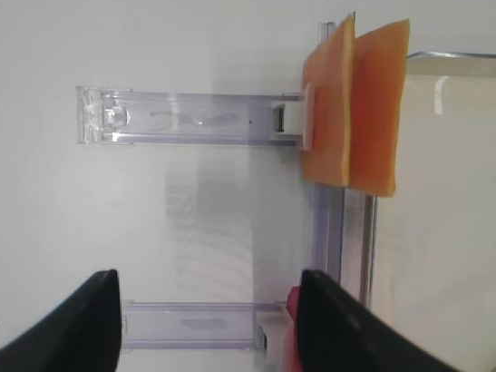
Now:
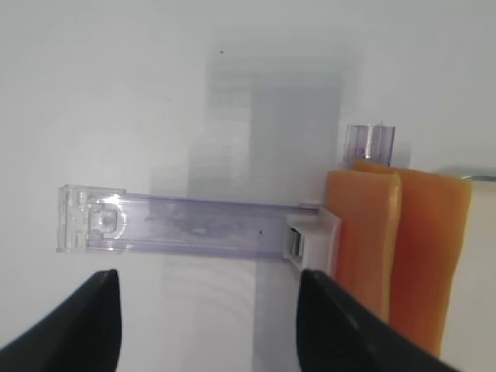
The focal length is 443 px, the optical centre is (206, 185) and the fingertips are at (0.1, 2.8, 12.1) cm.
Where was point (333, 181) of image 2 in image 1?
[307, 63]
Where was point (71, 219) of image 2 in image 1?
[87, 115]
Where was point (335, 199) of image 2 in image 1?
[309, 76]
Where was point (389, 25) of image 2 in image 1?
out of view
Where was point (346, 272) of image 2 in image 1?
[319, 133]
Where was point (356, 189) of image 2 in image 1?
[323, 51]
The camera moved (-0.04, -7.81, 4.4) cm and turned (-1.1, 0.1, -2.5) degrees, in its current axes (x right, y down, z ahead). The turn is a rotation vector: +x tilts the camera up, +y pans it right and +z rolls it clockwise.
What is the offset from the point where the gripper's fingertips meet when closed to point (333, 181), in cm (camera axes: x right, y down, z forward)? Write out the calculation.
Same point in image 1: (307, 63)
Lens distortion: small
Without the rotation = (307, 63) rotated by (1.1, -0.1, 2.5) degrees = (312, 58)
Disparity in y = 58 − 181 = -123 px
Pixels from centre = 58 − 185 = -127 px
Depth = (focal length × move down − pixels from centre × move ahead) / disparity = (443 × (-7.81) − (-127) × 4.4) / (-123) = (-3459.83 − (-558.8)) / (-123) = -2901.03 / (-123) = 23.6 cm
Right of the camera = (x − centre x) × depth / focal length = (333 − 206) × 23.6 / 443 = 6.8 cm
Down from the camera = (y − centre y) × depth / focal length = (181 − 185) × 23.6 / 443 = -0.2 cm
From the fingertips = (right, down, depth) − fingertips = (6.8, -0.2, 23.6) − (0.1, 2.8, 12.1) = (6.7, -3.0, 11.5) cm
Between the fingers? no
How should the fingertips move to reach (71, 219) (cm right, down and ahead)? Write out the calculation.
Same point in image 1: (87, 115)
Lens distortion: small
Without the rotation = (87, 115) rotated by (1.1, -0.1, 2.5) degrees = (89, 101)
Disparity in y = 101 − 219 = -118 px
Pixels from centre = 101 − 185 = -84 px
Depth = (focal length × move down − pixels from centre × move ahead) / disparity = (443 × (-7.81) − (-84) × 4.4) / (-118) = (-3459.83 − (-369.6)) / (-118) = -3090.23 / (-118) = 26.2 cm
Right of the camera = (x − centre x) × depth / focal length = (71 − 206) × 26.2 / 443 = -8.0 cm
Down from the camera = (y − centre y) × depth / focal length = (219 − 185) × 26.2 / 443 = 2.0 cm
From the fingertips = (right, down, depth) − fingertips = (-8.0, 2.0, 26.2) − (0.1, 2.8, 12.1) = (-8.1, -0.8, 14.1) cm
Between the fingers? no
